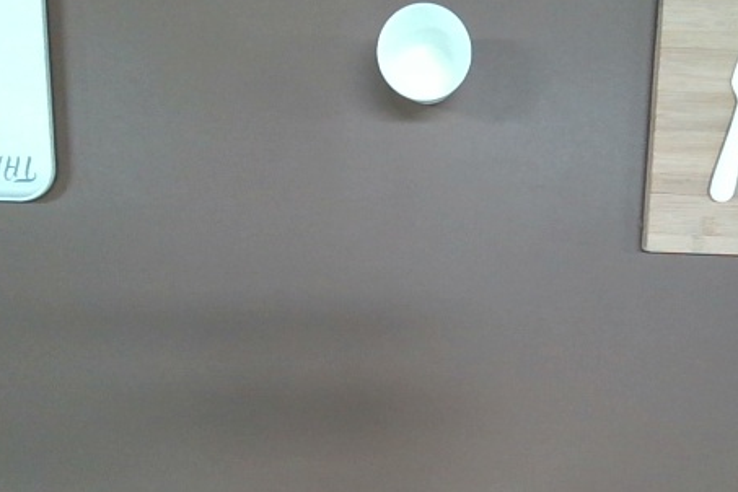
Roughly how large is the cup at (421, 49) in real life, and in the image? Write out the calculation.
Real size: about 7.6 cm
Endpoints: (389, 17), (457, 85)
Size in pixels = sqrt((457 - 389)^2 + (85 - 17)^2) = 96 px
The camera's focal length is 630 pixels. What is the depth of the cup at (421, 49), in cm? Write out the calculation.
Depth = focal length * real size / size in pixels = 630 * 7.6 / 96 = 49.9 cm
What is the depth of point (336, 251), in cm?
61.0
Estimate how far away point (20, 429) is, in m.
0.634
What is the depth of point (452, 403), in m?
0.631
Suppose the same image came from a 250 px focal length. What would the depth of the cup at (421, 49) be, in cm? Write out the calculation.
Depth = focal length * real size / size in pixels = 250 * 7.6 / 96 = 19.8 cm
